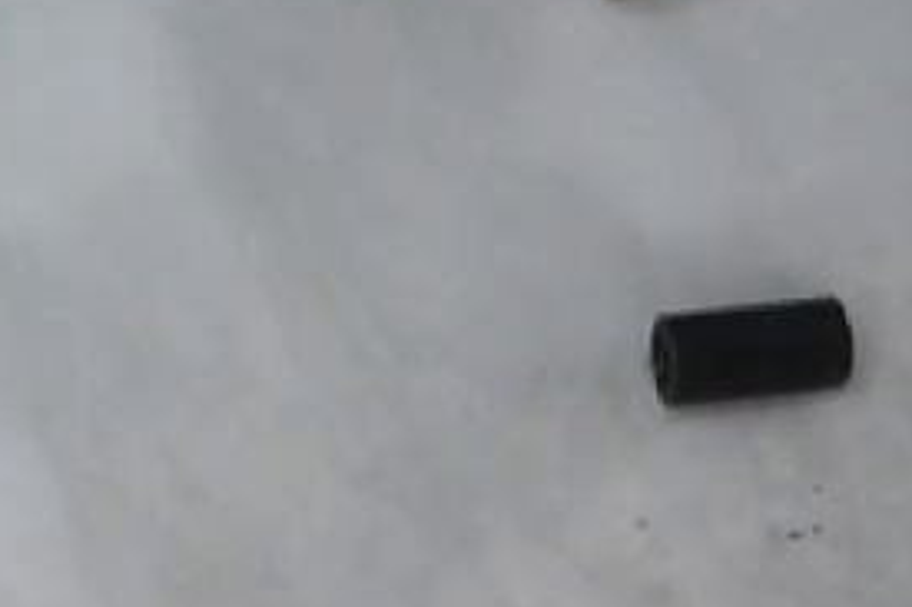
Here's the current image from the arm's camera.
> What is the longest dimension of the loose sleeve near [751, 349] (inches)?
The maximum extent of the loose sleeve near [751, 349] is roughly 1.4 in.
> check: width of the loose sleeve near [751, 349] < 2 in?
Yes
> What depth does the camera see the loose sleeve near [751, 349] at (inches)?
The loose sleeve near [751, 349] lies at roughly 11.9 in from the camera.
